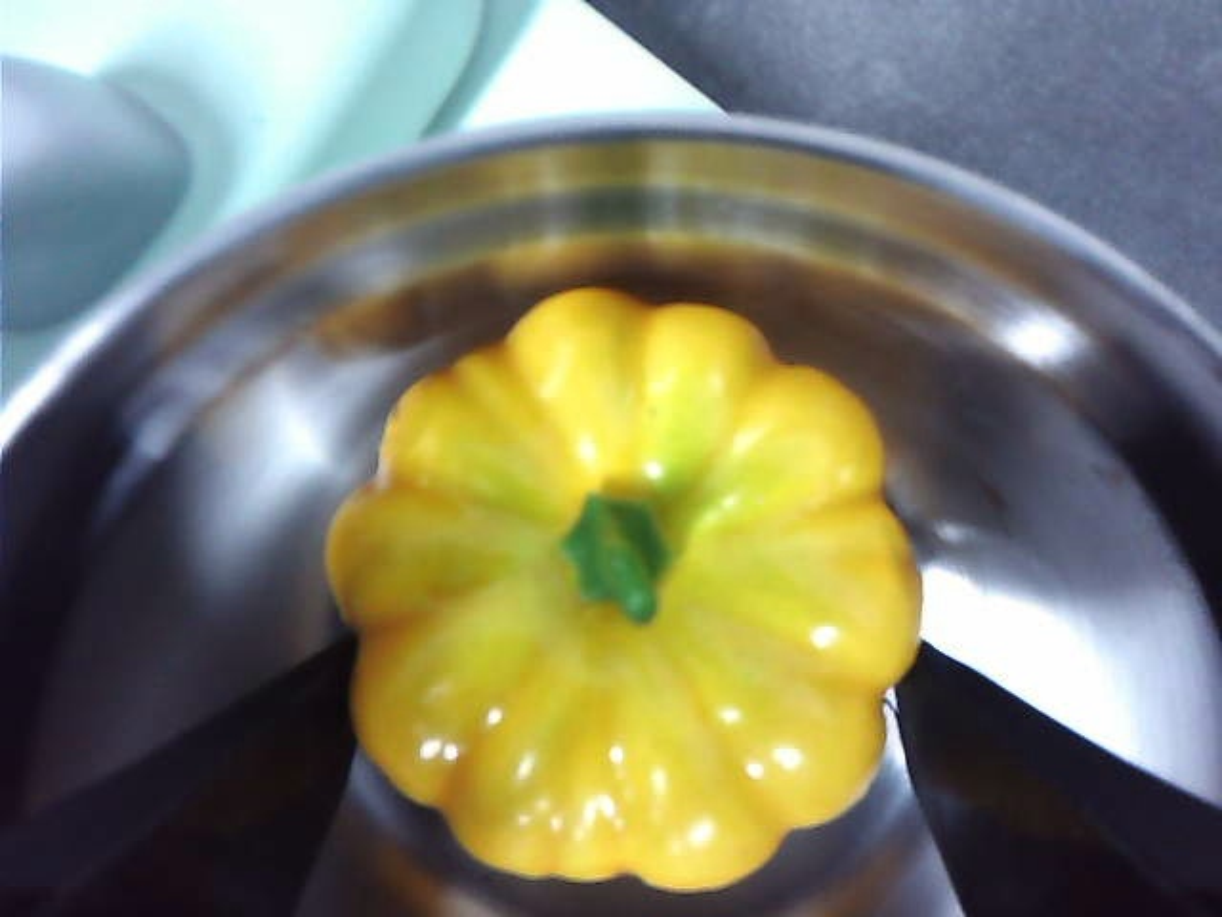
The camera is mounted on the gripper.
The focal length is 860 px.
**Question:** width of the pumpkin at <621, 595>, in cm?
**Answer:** 6.7 centimeters

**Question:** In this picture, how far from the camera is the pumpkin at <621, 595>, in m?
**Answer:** 0.091 meters

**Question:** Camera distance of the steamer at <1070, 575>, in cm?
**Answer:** 14.8 centimeters

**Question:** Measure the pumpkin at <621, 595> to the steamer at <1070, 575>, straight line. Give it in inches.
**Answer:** 3.7 inches

